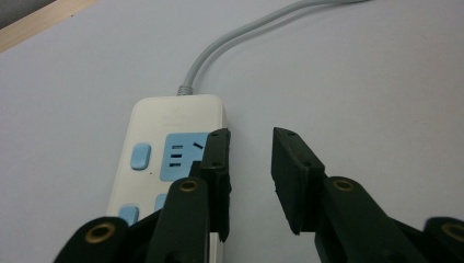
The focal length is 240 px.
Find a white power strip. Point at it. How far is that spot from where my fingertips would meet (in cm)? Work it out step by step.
Where the fingertips would meet: at (253, 145), depth ~ 11.2 cm
White power strip: at (174, 119), depth ~ 17.2 cm
Ahead = object depth - fingertip depth = 17.2 - 11.2 = 6.0 cm
Right of the fingertips ~ -5.2 cm
Down from the fingertips ~ -1.5 cm
Total distance = sqrt(ahead**2 + right**2 + down**2) = sqrt(6.0**2 + (-5.2)**2 + (-1.5)**2) = 8.1 cm
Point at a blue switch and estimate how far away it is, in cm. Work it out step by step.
Position in the image: (142, 148)
Opposite edges: (138, 170), (143, 144)
Apparent size = sqrt((143 - 138)**2 + (170 - 144)**2) = 26 px
Real size ~ 1.8 cm
Depth = focal length * real size / apparent size = 240 * 1.8 / 26 = 16.6 cm
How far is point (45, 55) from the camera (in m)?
0.270
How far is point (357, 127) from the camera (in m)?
0.185
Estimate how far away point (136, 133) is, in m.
0.171
